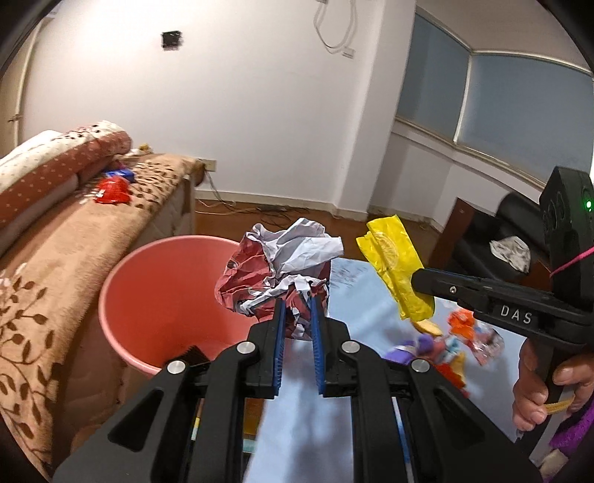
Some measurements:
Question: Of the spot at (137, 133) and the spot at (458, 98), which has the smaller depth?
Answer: the spot at (137, 133)

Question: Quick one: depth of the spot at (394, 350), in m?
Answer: roughly 0.23 metres

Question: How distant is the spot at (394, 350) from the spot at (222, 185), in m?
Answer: roughly 1.69 metres

